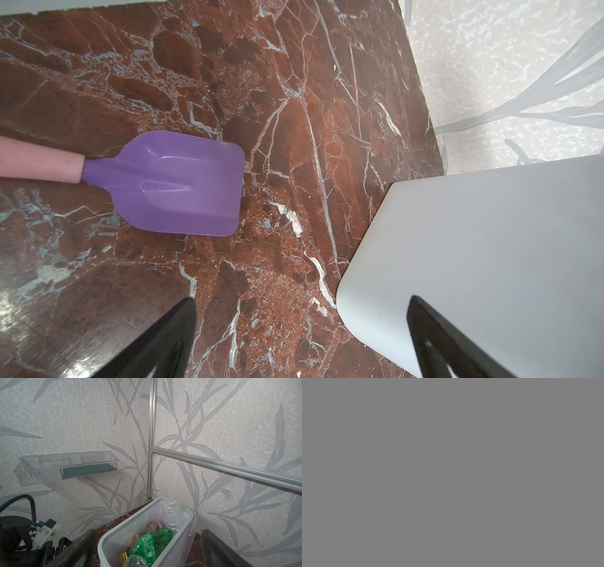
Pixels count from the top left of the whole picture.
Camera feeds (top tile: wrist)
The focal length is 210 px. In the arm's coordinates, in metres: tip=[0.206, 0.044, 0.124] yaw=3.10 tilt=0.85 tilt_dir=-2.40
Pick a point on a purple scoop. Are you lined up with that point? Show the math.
Purple scoop: pixel (176, 183)
Where the gripper would land if lowered straight down: (212, 260)
Error right in the image ≈ -0.032 m
Error up in the image ≈ 0.061 m
Image right, in the arm's axes = (cos(yaw), sin(yaw)) = (cos(3.10), sin(3.10)) = (-0.999, 0.042)
Image up, in the arm's axes = (-sin(yaw), cos(yaw)) = (-0.042, -0.999)
Move = error right × image right + error up × image up = -0.032 × (-0.999, 0.042) + 0.061 × (-0.042, -0.999) = (0.029, -0.062) m
Target = tip + move = (0.206, 0.044) + (0.029, -0.062) = (0.235, -0.018) m
Length of the move = √(0.029² + (-0.062)²) = 0.068 m
Lined up (within 0.02 m)? 0.068 ≥ 0.02, so no
